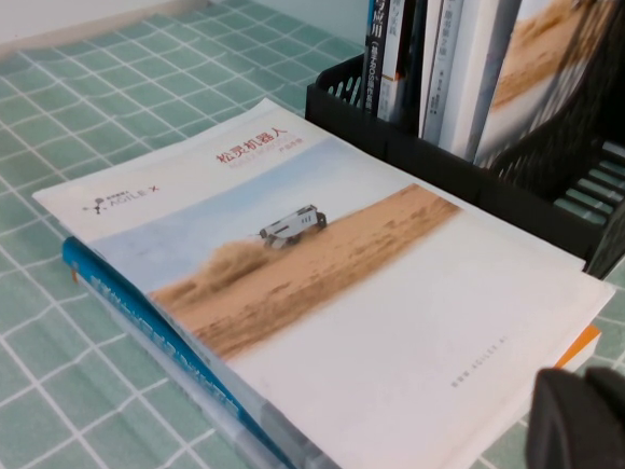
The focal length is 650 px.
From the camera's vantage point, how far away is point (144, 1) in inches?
34.42

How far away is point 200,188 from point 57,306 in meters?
0.124

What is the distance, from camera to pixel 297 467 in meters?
0.320

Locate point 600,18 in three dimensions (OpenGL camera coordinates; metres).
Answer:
(0.209, 0.157, -0.476)

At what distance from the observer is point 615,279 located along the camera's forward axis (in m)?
0.499

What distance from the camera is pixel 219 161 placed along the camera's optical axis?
48.9 centimetres

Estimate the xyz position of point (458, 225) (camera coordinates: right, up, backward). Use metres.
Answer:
(0.097, 0.006, -0.431)

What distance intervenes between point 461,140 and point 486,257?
0.101 metres

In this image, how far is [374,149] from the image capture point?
0.496 metres

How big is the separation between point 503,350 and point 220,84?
1.592ft

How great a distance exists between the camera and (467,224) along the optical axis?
0.433m

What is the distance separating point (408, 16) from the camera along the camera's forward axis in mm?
458

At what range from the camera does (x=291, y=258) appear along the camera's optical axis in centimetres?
39.9

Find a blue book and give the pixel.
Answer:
(151,325)

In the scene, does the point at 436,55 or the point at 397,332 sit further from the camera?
the point at 436,55

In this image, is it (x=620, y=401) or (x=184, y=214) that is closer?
(x=620, y=401)

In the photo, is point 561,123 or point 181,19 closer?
point 561,123

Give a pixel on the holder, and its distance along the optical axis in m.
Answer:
(538,198), 0.417 m

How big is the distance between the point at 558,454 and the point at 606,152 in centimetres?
59.4
